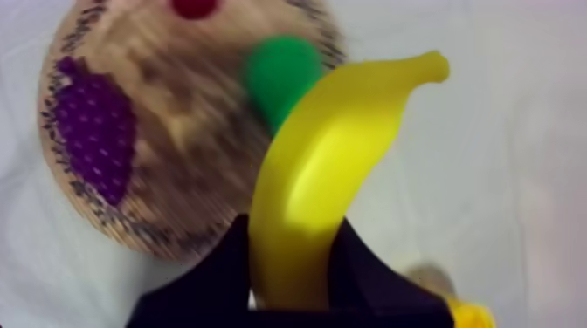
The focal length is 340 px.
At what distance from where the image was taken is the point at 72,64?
0.712 ft

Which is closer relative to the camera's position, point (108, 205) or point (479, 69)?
point (108, 205)

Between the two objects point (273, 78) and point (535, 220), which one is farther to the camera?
point (535, 220)

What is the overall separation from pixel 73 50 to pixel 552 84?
53.1cm

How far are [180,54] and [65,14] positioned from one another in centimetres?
13.0

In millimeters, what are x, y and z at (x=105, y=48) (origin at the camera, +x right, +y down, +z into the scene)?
(-182, -107, 260)

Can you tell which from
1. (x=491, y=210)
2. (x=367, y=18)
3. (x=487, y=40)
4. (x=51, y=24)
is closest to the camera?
(x=51, y=24)

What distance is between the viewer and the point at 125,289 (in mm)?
281

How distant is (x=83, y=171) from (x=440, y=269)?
0.409 metres

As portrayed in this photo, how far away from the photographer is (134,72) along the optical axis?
0.273 m

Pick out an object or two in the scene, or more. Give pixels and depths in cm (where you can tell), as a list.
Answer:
- board [175,131]: 28.9 cm
- basket [192,148]: 29.4 cm
- banana [323,174]

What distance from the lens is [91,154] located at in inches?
8.79

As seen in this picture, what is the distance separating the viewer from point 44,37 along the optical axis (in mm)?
237

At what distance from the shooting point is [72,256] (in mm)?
263

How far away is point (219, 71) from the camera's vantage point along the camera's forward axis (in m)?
0.297

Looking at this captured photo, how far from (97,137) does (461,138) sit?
388 mm

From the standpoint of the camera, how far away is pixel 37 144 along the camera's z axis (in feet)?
0.806

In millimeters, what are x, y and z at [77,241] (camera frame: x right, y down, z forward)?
(-214, 72, 264)
